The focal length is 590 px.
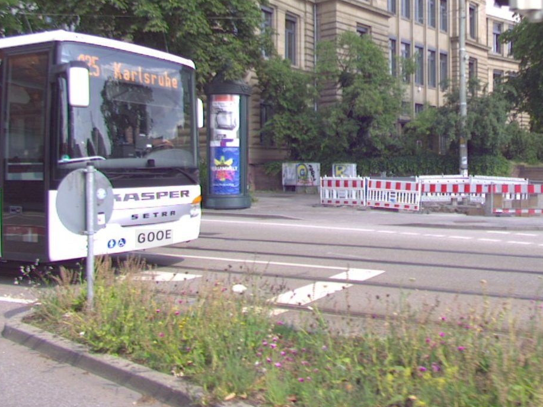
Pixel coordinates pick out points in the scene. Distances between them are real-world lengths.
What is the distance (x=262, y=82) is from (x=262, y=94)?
0.65 m

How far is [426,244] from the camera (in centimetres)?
1040

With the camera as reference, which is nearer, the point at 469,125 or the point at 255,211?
the point at 255,211

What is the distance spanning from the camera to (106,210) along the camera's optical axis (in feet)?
19.4

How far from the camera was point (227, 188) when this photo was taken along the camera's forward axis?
2276 centimetres

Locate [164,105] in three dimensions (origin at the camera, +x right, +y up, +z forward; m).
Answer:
(-1.66, 1.52, 9.71)

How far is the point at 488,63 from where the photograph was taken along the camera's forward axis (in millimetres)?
51341

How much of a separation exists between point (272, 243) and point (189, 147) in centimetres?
277

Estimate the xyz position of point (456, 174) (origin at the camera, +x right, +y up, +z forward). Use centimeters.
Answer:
(805, 118, 2487)

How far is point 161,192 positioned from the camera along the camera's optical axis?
8546 mm

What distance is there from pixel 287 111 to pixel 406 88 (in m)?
6.32

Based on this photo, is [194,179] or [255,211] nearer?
[194,179]

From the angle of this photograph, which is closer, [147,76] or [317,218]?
[147,76]

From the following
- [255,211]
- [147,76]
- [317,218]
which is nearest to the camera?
[147,76]

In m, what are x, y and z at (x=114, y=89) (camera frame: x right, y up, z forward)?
(-2.06, 1.49, 8.27)

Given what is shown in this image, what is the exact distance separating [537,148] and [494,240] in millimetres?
41660

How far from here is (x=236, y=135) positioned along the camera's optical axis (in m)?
21.4

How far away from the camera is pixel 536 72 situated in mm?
30468

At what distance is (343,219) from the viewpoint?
57.4 ft

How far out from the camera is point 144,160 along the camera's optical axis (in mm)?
8249

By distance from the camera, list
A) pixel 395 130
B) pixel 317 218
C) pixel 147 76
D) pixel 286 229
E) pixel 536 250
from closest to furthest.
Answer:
1. pixel 147 76
2. pixel 536 250
3. pixel 286 229
4. pixel 317 218
5. pixel 395 130

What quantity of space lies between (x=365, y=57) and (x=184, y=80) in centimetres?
1953

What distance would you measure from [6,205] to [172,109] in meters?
2.93
